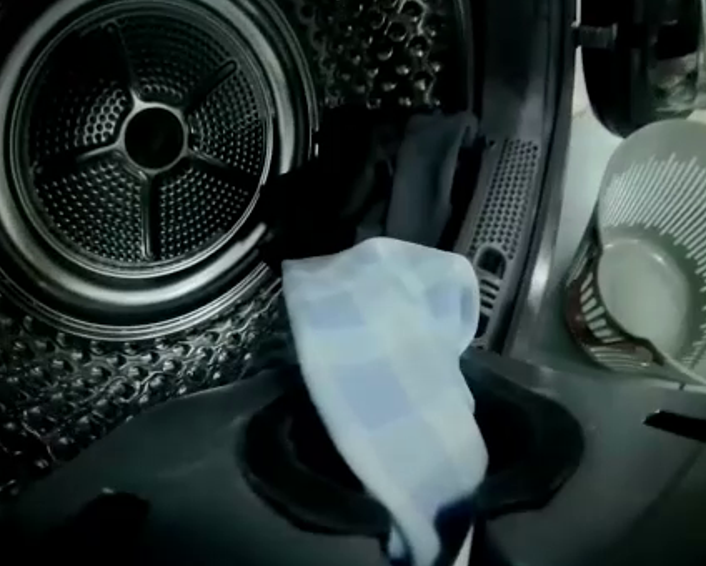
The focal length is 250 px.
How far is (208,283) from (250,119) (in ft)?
0.96

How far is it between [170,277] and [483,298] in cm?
45.6

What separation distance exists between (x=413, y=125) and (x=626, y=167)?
0.30m

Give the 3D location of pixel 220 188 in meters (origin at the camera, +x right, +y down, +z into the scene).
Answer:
(-0.234, -0.151, 0.400)

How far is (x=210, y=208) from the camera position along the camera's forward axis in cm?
40.2

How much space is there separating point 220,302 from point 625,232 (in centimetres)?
77.2

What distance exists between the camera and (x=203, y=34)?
251mm

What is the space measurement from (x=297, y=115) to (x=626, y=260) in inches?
27.97

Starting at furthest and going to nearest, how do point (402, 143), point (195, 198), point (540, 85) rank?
1. point (195, 198)
2. point (402, 143)
3. point (540, 85)

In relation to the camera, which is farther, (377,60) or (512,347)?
(377,60)

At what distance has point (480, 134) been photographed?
0.632 feet

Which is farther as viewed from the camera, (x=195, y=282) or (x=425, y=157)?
(x=195, y=282)

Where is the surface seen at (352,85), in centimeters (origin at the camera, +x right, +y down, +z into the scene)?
(-1.3, -31.0, 32.4)

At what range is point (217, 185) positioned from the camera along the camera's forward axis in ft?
1.29

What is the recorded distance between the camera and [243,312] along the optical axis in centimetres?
45.4

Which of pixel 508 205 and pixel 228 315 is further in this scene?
pixel 228 315

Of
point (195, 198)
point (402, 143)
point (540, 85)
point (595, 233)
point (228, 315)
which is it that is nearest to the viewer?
point (540, 85)

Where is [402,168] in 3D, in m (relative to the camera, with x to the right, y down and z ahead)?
(0.048, -0.115, 0.232)

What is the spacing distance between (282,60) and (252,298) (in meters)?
0.43

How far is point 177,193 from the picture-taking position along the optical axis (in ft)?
1.17

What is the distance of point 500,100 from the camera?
165 mm

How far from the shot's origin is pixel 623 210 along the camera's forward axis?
0.27 m

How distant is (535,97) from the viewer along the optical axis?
0.14m
